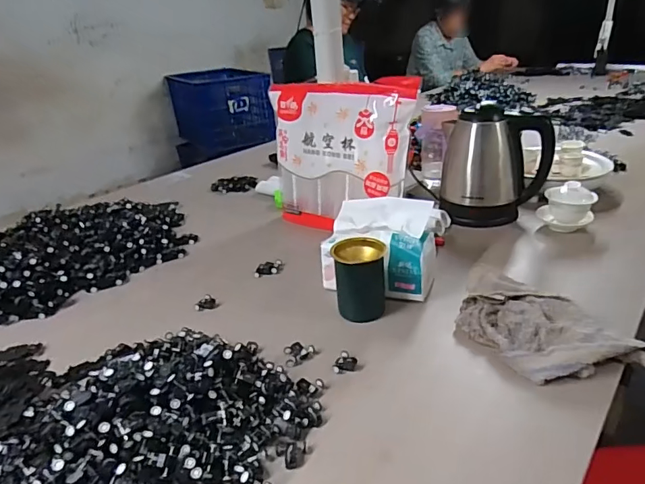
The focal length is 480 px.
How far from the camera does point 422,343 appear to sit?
2.054 ft

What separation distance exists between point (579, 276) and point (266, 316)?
0.498 m

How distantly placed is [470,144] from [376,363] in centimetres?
50.7

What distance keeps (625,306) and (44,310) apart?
869 mm

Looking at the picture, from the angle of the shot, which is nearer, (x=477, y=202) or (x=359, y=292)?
(x=359, y=292)

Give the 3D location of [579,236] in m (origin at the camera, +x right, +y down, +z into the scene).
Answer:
(0.468, -0.010, 0.842)

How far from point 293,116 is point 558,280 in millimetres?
562

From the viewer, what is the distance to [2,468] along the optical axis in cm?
46.9

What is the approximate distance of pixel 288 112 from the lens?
937mm

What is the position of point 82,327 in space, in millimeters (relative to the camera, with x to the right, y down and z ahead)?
(-350, 125, 734)

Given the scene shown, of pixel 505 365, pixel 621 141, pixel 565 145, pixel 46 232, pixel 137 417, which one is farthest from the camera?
pixel 621 141

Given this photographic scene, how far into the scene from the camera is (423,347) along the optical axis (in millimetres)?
619

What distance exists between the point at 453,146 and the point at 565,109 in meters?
1.037

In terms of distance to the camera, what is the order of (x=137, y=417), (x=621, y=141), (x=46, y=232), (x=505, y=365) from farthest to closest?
1. (x=621, y=141)
2. (x=46, y=232)
3. (x=505, y=365)
4. (x=137, y=417)

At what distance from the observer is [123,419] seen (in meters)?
0.486

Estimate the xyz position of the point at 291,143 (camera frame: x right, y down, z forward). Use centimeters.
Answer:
(-5.9, -19.2, 94.6)

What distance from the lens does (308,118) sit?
91.1 cm

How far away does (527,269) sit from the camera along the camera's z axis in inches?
30.49

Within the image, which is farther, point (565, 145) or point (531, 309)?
point (565, 145)

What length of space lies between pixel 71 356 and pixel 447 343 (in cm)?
49.8

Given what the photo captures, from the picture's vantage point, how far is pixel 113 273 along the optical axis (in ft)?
2.794

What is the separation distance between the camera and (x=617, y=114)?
1.589 metres

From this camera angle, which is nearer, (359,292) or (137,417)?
(137,417)
